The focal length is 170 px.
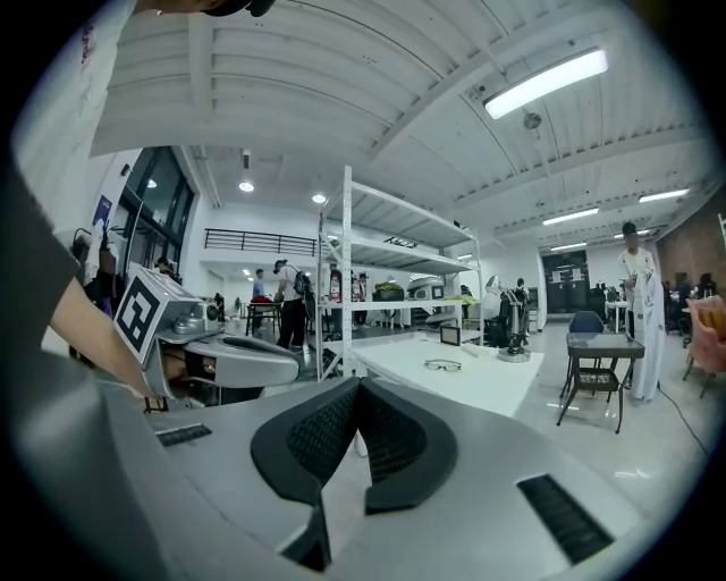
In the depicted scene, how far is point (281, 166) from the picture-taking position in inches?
146.99

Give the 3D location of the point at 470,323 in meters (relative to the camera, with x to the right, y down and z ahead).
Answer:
(1.998, 0.634, 2.850)

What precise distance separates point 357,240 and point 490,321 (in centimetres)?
275.6

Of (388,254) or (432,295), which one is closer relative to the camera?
(388,254)

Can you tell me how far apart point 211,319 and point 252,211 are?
7653mm

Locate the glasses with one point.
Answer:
(444, 364)

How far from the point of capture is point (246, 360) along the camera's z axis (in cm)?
12.0

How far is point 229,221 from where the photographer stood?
542.3cm

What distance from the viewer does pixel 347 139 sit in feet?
5.29

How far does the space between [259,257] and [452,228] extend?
6.56 m

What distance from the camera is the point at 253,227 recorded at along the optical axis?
19.050 ft

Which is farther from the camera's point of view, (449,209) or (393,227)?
(449,209)

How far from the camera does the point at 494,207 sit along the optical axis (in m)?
2.71

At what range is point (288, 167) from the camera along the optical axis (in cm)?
377.1

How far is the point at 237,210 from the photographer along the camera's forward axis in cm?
551.9

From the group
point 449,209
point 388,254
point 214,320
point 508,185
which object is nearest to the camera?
point 214,320

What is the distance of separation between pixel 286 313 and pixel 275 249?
15.993 feet

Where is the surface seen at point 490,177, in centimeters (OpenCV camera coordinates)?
(198.9, -174.9, 201.0)
